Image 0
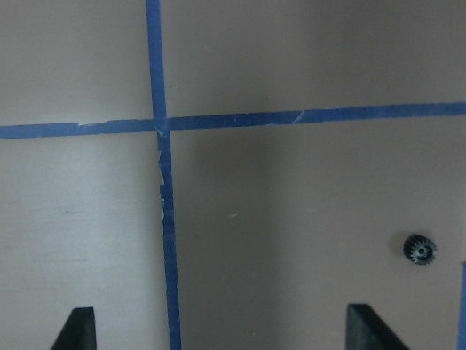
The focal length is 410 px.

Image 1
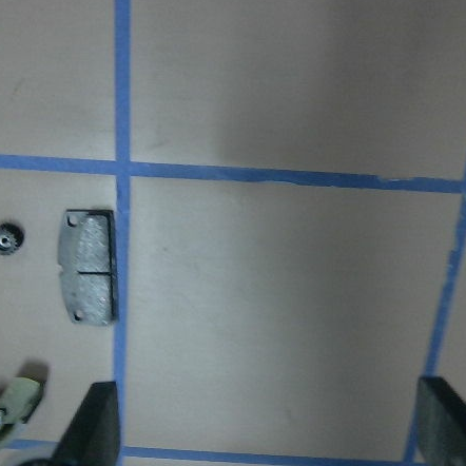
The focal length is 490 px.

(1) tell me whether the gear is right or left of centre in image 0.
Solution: Right.
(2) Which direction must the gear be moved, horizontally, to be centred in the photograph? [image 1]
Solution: Right.
